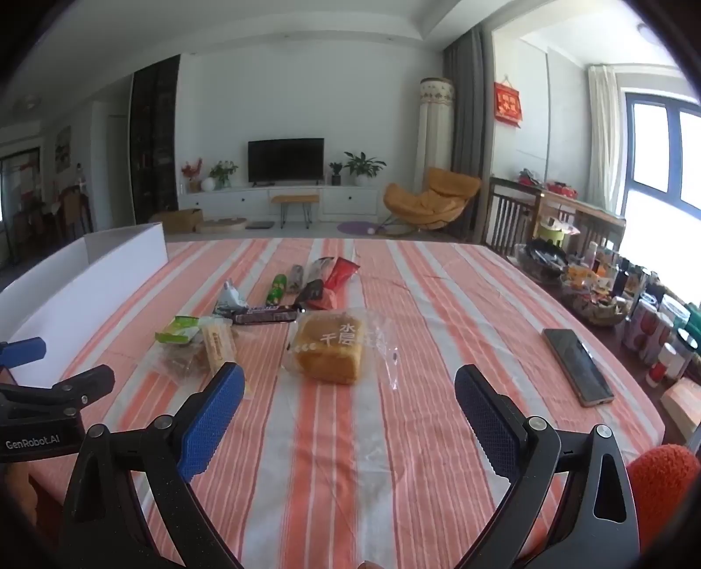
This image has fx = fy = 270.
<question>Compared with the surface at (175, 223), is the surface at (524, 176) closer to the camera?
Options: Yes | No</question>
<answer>Yes</answer>
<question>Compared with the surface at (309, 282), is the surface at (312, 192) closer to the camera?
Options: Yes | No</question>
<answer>No</answer>
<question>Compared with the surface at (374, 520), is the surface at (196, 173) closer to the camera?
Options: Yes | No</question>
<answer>No</answer>
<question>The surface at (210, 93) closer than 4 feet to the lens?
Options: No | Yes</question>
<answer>No</answer>
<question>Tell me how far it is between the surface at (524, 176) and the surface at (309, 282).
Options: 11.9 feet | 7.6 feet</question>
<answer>7.6 feet</answer>
